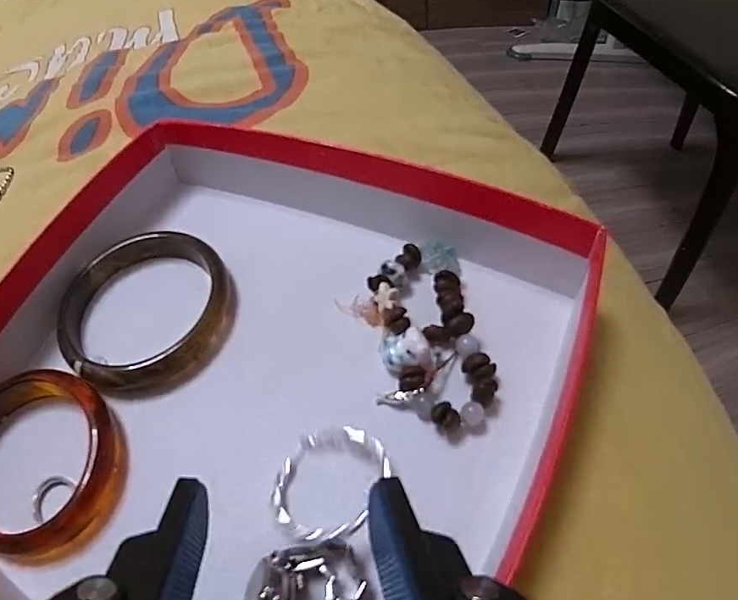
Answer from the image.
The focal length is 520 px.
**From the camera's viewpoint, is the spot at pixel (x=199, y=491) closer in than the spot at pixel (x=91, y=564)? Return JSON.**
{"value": true}

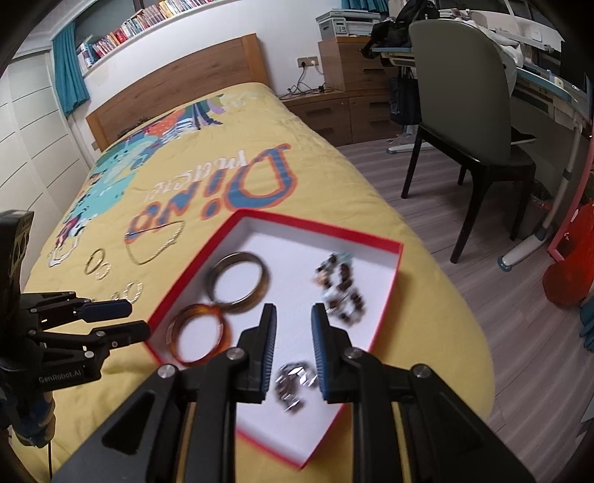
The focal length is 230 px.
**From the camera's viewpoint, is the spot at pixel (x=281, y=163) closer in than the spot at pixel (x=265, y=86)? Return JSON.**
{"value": true}

